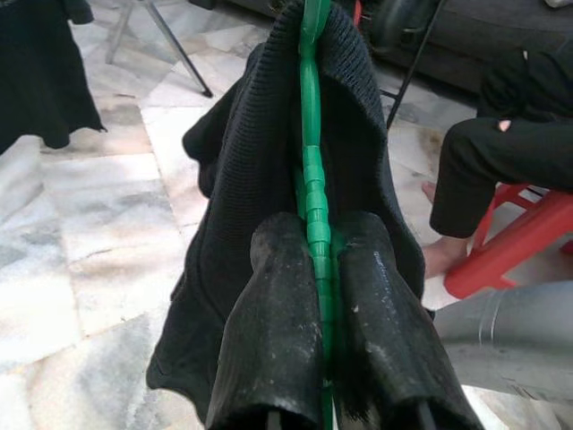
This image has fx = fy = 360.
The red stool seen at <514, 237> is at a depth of 81.8 cm.
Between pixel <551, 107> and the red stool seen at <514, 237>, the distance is 31.4 cm.
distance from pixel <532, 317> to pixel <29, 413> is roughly 82.9 cm
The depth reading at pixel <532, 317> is 28.5 cm.
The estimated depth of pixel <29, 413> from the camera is 67.3 cm.
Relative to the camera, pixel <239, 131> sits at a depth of 10.3 cm.
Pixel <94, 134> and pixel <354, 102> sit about 117.1 cm from each other.
